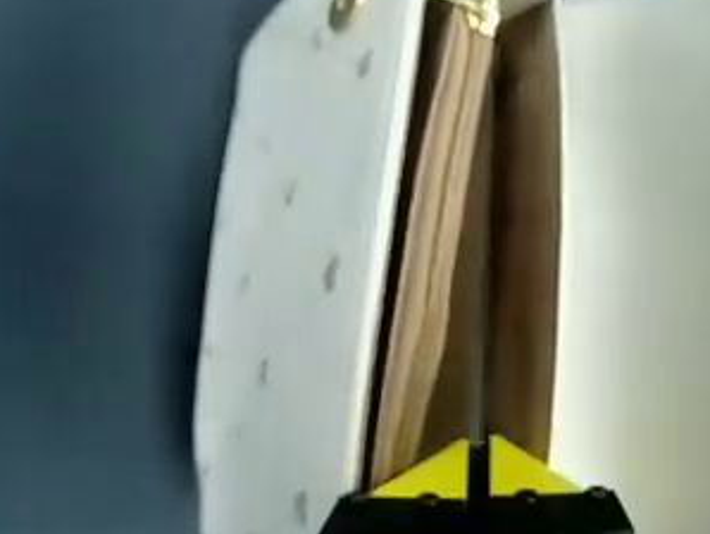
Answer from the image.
> Roughly how far is point (175, 56) from point (399, 287) in the actual scene?
16.2 centimetres.
> Who is nearer to the camera, point (353, 437) or point (136, 363)?
Point (353, 437).
> In this picture, how far from the camera is point (399, 287)?
10.8 centimetres.
> Tell me the distance from the camera to point (568, 506).
6.9 centimetres.
